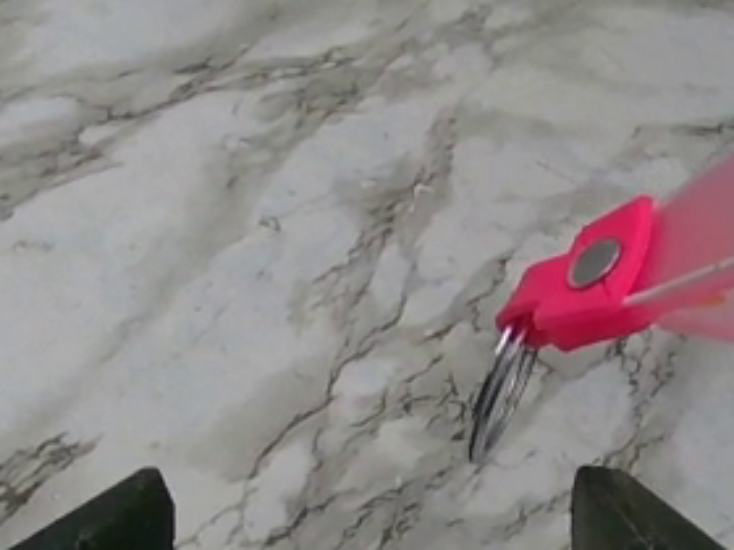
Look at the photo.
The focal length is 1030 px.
At what distance from the camera does the surface at <121, 281> appear in mm? -> About 339 mm from the camera.
At what distance from the camera does the surface at <465, 527> appear in mm? -> About 282 mm from the camera.
At what distance from the camera does the surface at <703, 420> appear in mm? -> About 312 mm from the camera.
At what distance from the camera does the surface at <163, 388> appear in mm? -> About 310 mm from the camera.
At what distance from the camera does the surface at <268, 64> appear in mm? -> About 424 mm from the camera.
